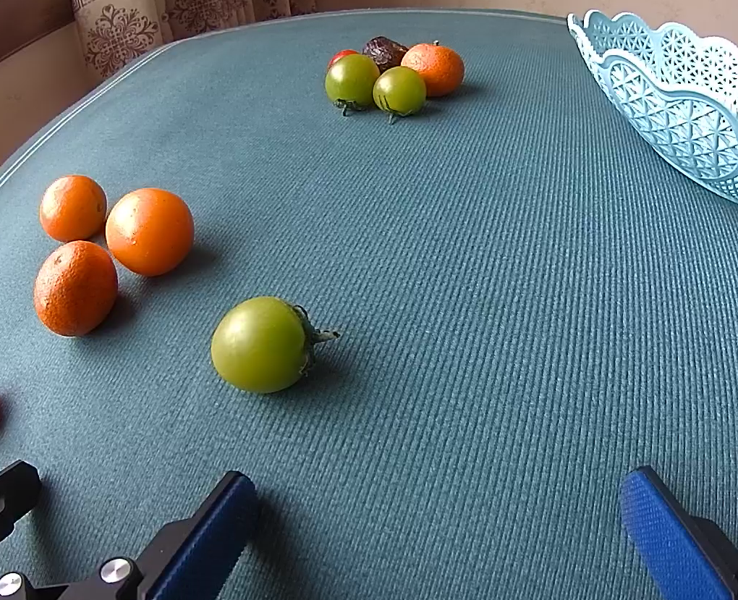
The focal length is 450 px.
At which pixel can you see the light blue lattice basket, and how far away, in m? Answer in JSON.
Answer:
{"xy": [733, 116], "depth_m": 0.106}

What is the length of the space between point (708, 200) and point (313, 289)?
18.8cm

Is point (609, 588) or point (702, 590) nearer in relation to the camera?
point (702, 590)

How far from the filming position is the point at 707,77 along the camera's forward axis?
22.3 centimetres

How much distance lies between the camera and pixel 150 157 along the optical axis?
0.26 m

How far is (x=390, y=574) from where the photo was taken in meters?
0.09

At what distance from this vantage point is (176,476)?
0.12 metres

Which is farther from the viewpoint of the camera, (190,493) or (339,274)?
(339,274)

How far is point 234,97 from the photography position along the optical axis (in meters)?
0.31

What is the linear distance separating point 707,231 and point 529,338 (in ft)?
0.35

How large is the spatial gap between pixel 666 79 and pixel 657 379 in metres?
0.24

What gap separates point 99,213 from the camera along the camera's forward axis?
0.21 meters

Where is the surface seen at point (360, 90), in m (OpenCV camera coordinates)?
(-0.009, -0.124, 0.243)

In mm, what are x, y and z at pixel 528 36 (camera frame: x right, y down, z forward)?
(146, -270, 370)

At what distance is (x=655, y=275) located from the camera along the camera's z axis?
14.2 centimetres

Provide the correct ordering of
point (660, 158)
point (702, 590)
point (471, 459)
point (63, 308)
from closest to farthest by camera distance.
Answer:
point (702, 590) → point (471, 459) → point (63, 308) → point (660, 158)

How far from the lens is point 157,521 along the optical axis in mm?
110

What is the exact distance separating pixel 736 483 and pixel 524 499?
6.6 cm

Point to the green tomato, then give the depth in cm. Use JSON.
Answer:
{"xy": [260, 344], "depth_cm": 11.8}
